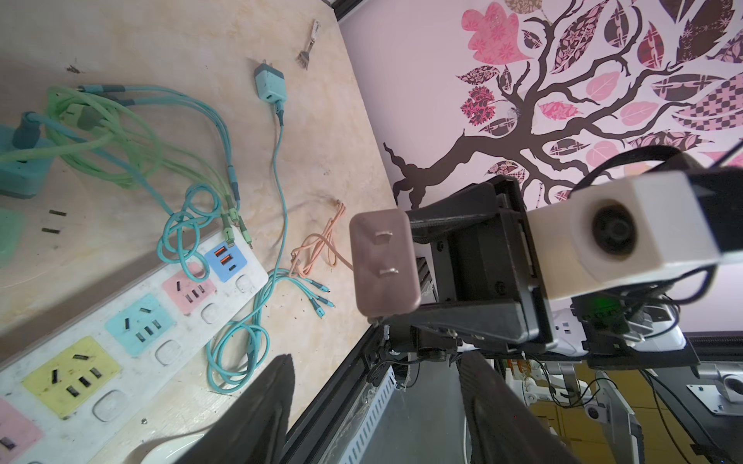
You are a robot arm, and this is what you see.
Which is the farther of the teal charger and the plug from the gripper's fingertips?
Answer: The teal charger.
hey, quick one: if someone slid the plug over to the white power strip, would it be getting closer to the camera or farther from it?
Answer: Farther.
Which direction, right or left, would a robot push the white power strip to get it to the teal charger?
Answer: Right.
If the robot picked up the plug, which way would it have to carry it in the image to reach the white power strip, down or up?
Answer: Down.
